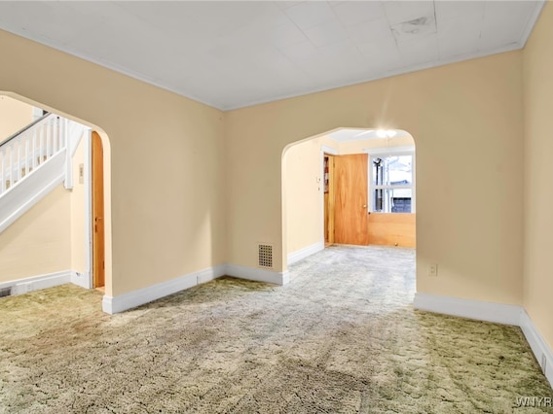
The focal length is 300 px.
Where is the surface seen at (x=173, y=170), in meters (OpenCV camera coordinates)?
(-1.30, -0.46, 3.75)

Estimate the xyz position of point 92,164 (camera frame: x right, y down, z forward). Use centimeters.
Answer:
(-244, -56, 386)

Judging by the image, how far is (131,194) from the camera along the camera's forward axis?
128 inches

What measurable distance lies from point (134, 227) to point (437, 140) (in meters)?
3.34

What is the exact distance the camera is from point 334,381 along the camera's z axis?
1.99 metres

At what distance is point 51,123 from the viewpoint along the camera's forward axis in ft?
14.5

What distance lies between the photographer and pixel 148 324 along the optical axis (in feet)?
9.25

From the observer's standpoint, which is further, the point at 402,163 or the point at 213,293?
the point at 402,163

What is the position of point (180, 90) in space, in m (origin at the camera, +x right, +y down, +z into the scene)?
(-1.21, -1.46, 3.73)

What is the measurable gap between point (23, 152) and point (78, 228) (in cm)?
148

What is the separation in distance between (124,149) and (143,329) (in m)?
1.86

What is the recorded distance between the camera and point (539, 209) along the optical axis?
232cm

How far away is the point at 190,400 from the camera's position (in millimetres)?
1768

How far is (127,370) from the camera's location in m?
2.06

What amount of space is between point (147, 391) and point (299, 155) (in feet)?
15.4

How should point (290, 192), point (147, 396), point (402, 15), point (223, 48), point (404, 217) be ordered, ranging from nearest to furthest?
point (147, 396) < point (402, 15) < point (223, 48) < point (290, 192) < point (404, 217)

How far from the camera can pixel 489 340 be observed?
2547 millimetres

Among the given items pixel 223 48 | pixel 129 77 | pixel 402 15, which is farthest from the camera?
pixel 129 77

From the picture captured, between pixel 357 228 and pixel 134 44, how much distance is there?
6112 millimetres

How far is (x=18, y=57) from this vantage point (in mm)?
2333

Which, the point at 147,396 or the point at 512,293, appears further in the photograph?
the point at 512,293

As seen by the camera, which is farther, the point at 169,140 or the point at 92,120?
the point at 169,140

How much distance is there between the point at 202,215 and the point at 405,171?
16.9 ft
